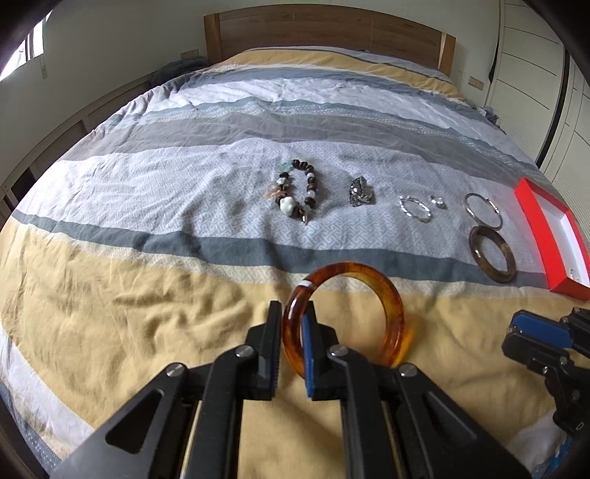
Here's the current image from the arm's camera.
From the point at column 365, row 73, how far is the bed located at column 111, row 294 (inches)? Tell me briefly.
approx 51.3 inches

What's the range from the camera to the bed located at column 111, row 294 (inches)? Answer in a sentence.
It's about 5.9 inches away.

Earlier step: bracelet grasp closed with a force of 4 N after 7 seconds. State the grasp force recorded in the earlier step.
4 N

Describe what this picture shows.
A black gripper holds up an amber-brown ring-shaped bangle over a bed with a striped cover, where a beaded bracelet, other jewelry and an open red box are laid out.

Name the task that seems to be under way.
Picking up jewelry, perhaps to put it in a box

